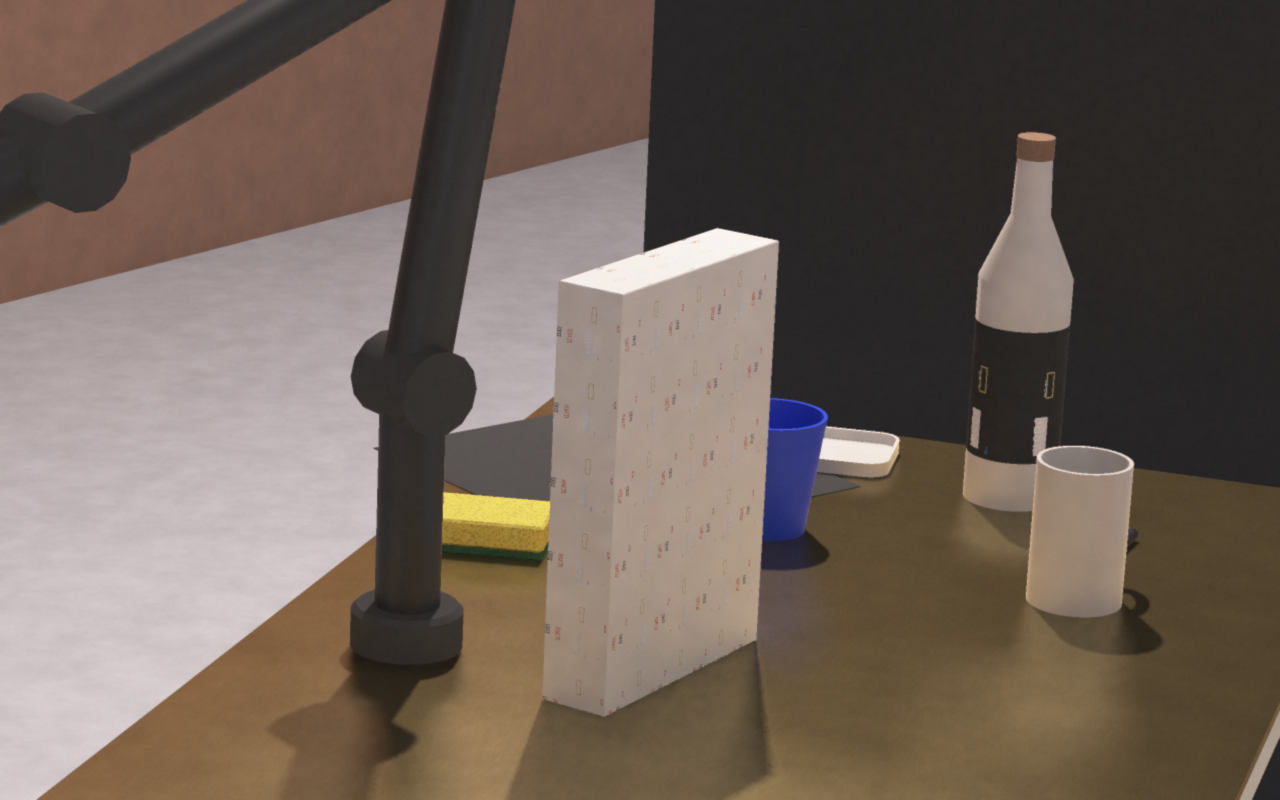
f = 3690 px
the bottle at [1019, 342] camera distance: 10 feet
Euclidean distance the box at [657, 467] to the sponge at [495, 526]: 1 foot
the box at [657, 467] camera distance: 8 feet
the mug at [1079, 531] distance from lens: 9 feet
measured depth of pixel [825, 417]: 9 feet
